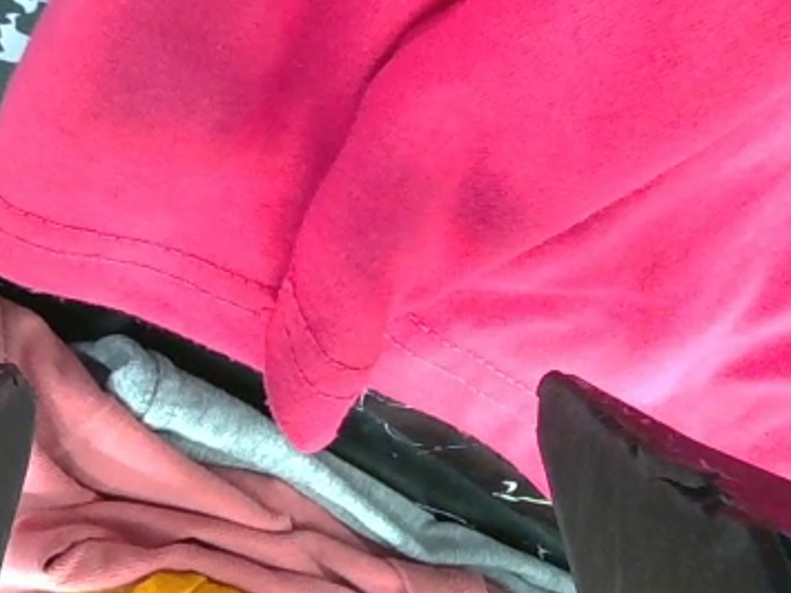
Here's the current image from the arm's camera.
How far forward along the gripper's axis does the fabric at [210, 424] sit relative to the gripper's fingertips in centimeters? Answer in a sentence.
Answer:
To be level with the fabric at [210, 424], the gripper must still advance 2.4 centimeters.
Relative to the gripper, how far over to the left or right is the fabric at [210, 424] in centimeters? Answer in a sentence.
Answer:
The off-center distance of the fabric at [210, 424] from the gripper centerline is 1.9 centimeters left.
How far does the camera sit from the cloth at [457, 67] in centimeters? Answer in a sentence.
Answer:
The distance from the camera to the cloth at [457, 67] comes out to 10.7 centimeters.
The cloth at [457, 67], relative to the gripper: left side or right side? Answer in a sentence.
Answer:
The side of the gripper that the cloth at [457, 67] is on is the right.
